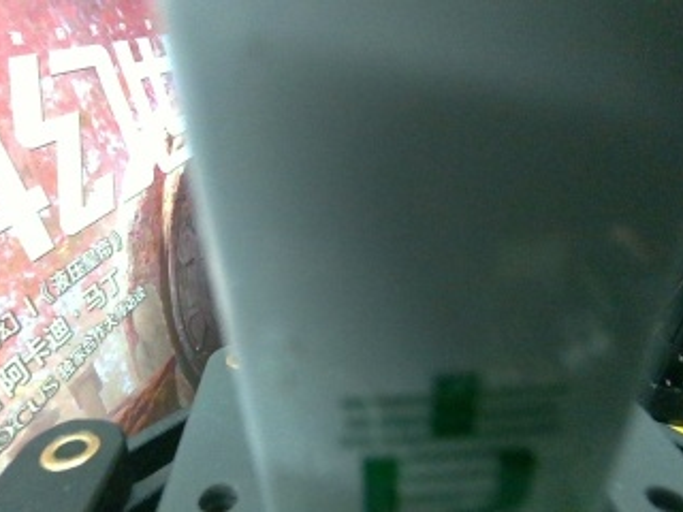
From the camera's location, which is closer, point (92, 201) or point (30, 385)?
point (30, 385)

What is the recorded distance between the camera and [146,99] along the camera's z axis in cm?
14.1

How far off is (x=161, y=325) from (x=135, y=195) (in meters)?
0.040

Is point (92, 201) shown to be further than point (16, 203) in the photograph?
Yes

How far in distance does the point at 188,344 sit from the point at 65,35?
95mm

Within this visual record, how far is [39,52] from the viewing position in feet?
0.345

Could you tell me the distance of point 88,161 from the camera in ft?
0.384

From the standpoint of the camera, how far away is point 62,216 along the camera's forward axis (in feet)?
0.355

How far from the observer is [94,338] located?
0.115 metres

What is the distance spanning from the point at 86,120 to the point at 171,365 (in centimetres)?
7.5

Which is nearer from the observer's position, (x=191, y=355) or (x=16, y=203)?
(x=16, y=203)

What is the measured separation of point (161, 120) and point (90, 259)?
5.6 cm

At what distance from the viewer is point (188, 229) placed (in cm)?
15.9

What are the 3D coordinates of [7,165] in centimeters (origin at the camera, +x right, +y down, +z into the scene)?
(-7.0, -1.9, 9.6)

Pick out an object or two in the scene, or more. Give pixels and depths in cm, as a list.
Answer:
- red-covered magazine (22,214): 9.8 cm

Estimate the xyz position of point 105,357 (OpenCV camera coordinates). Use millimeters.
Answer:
(-61, 26, 118)

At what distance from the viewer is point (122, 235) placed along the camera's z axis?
0.127 metres

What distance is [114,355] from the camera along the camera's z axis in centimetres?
12.1
